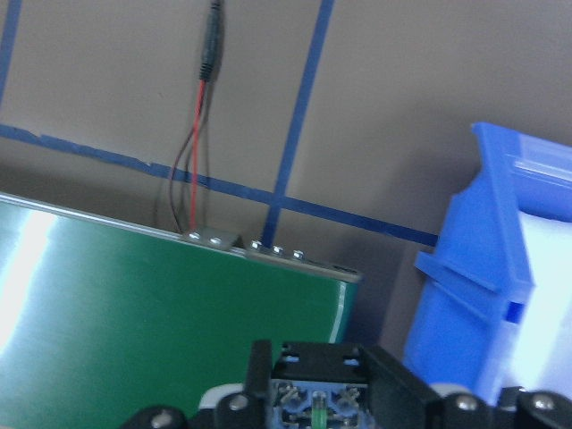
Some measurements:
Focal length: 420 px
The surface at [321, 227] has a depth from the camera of 339 mm.
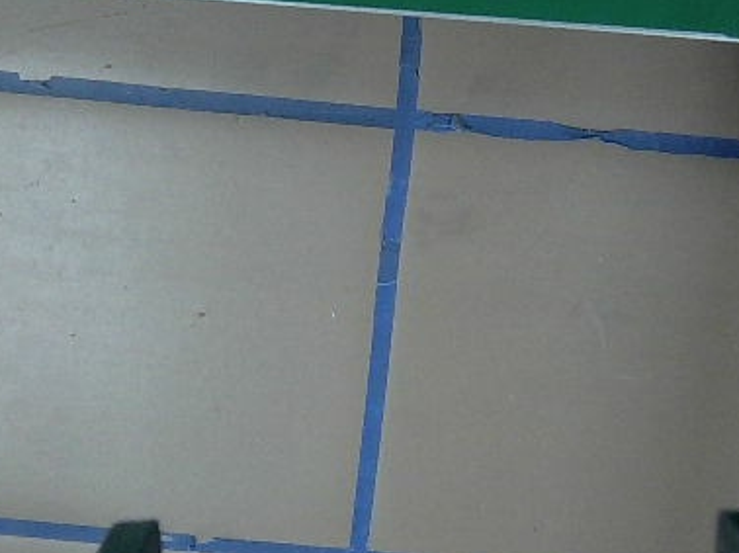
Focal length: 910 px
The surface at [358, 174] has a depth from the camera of 452 mm.
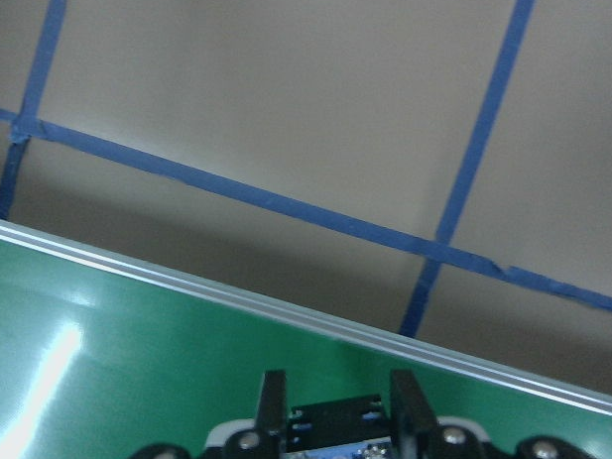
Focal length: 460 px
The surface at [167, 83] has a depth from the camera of 253 mm.
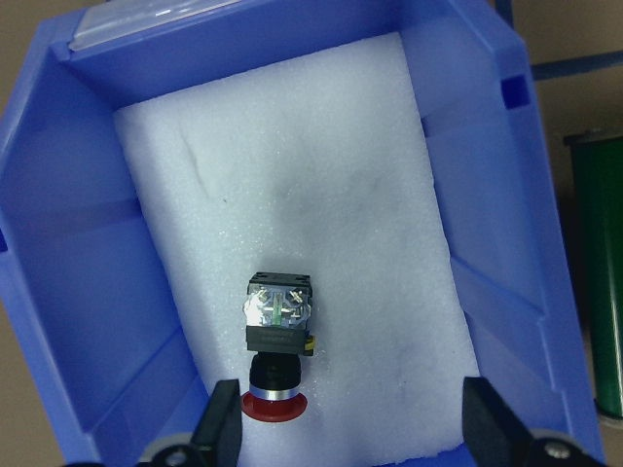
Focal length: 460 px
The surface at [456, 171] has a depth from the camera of 222 mm.
